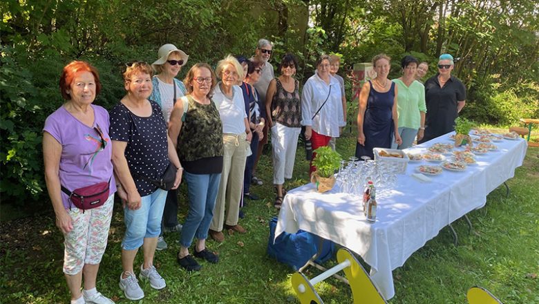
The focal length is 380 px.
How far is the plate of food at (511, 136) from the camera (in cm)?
526.2
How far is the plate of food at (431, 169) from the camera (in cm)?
356.8
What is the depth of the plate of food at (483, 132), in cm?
545.3
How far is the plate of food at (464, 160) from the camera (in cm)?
399.4
